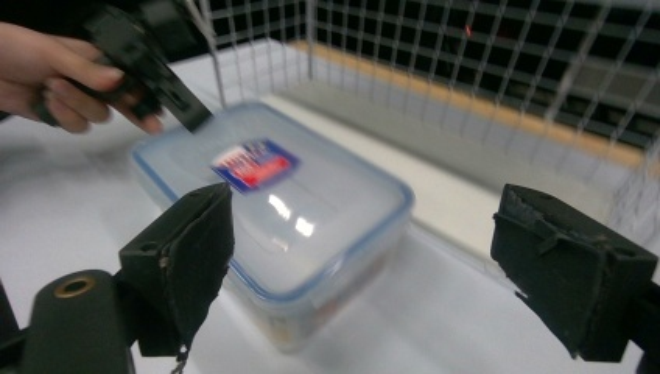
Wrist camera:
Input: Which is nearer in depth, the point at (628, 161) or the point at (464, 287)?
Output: the point at (464, 287)
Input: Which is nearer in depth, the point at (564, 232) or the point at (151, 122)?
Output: the point at (564, 232)
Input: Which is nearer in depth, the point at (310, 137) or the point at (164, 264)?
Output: the point at (164, 264)
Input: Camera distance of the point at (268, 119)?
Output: 30.8 cm
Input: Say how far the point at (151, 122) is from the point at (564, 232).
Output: 32.5 cm
